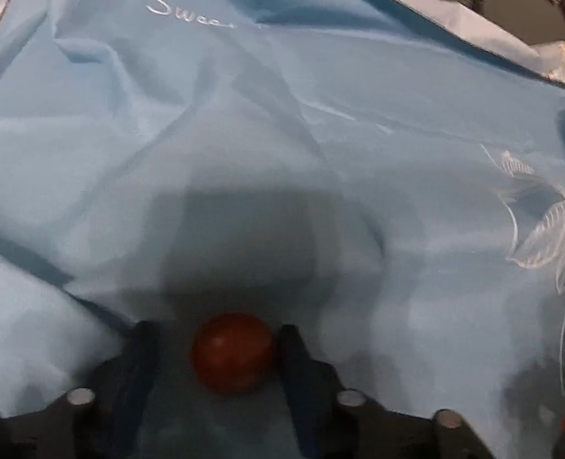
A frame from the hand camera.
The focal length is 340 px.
Estimate how far from the lens the small red fruit near (231, 353) is. In inches, please. Just the number.
=> 3.9
Estimate how far from the lens pixel (48, 296) is. In inches, please. Just the number.
=> 3.2
Estimate how far from the lens the blue floral cloth near (164, 136) is. In inches, please. Just the number.
=> 5.4
Estimate how far from the lens pixel (381, 338) is. In inches, please. Just the number.
=> 5.0
Estimate how far from the lens pixel (398, 72) is. In inches, please. Just the number.
=> 10.5
